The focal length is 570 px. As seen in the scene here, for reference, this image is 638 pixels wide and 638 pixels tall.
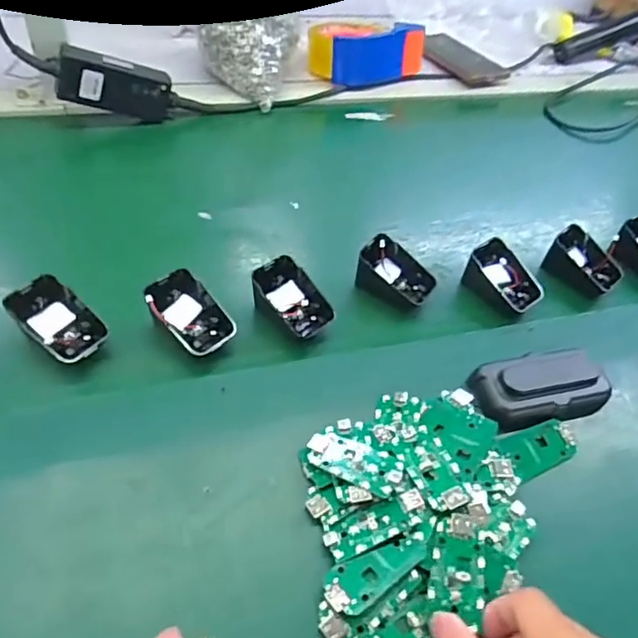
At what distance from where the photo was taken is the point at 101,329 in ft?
1.386

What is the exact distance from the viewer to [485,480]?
37.4 centimetres

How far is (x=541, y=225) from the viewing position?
2.011ft

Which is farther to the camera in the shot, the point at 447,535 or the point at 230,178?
the point at 230,178

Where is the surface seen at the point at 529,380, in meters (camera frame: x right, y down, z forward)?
(0.156, 0.046, 0.417)

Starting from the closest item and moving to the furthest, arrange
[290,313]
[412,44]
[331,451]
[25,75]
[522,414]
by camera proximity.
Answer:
1. [331,451]
2. [522,414]
3. [290,313]
4. [25,75]
5. [412,44]

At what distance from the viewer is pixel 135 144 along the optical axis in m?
0.684

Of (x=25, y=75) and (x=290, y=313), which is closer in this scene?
(x=290, y=313)

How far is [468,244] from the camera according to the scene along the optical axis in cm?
57.3

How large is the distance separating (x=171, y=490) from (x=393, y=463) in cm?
14.4

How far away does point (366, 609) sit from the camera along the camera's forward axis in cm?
31.7

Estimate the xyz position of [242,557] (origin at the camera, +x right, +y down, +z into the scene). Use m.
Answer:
(-0.046, 0.143, 0.339)

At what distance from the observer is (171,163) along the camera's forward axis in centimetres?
71.5

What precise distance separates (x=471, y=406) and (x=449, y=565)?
0.120m

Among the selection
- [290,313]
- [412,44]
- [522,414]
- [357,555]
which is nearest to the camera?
[357,555]

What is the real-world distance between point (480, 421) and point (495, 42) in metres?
0.756

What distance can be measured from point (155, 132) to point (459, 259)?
39.9 centimetres

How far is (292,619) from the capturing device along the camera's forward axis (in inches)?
12.73

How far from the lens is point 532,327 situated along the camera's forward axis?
49.5cm

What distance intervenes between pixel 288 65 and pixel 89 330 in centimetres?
50.0

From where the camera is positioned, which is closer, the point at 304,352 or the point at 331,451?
the point at 331,451

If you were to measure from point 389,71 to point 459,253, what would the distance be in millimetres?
340

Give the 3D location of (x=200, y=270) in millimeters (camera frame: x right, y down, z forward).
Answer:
(-164, -67, 788)
